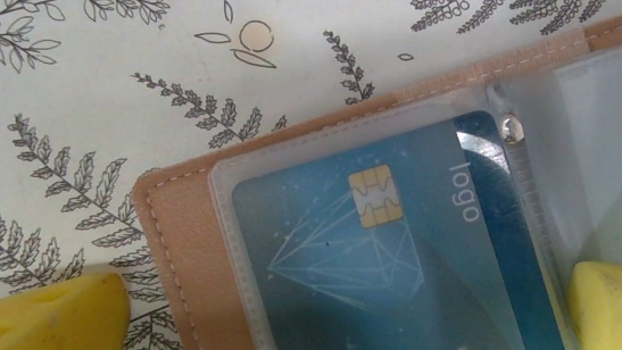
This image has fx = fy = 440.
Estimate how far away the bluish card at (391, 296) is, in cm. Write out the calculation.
Physical span ≈ 5.6 cm
Endpoints: (272, 332), (534, 253)
Apparent span = √((534 − 272)² + (332 − 253)²) = 274 px
Distance = focal length × physical span ÷ apparent span = 440 × 5.6 ÷ 274 = 9.0 cm
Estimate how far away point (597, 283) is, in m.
0.083
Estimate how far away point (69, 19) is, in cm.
9.9
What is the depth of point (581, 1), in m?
0.100
